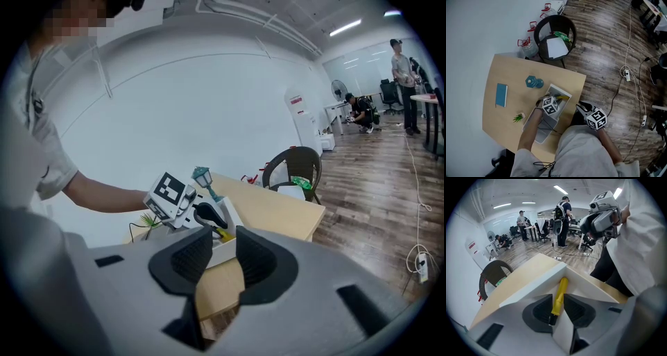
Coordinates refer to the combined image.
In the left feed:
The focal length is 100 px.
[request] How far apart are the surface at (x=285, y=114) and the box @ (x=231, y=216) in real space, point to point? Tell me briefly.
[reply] The real-world distance between the surface at (x=285, y=114) and the box @ (x=231, y=216) is approximately 195.9 centimetres.
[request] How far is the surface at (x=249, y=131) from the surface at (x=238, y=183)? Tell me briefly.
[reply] The distance separating the surface at (x=249, y=131) and the surface at (x=238, y=183) is roughly 96.0 centimetres.
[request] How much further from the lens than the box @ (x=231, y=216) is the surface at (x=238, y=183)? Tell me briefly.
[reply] The surface at (x=238, y=183) sits deeper in the scene than the box @ (x=231, y=216), by 28.8 centimetres.
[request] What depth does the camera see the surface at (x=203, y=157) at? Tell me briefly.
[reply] The surface at (x=203, y=157) is at a depth of 106.8 centimetres.
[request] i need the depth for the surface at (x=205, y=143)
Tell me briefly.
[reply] The surface at (x=205, y=143) lies at roughly 106.3 centimetres from the camera.
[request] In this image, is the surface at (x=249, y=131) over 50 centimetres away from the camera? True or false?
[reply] True
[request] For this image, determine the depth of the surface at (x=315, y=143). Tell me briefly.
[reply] Looking through the camera, the surface at (x=315, y=143) is about 146.4 centimetres away.
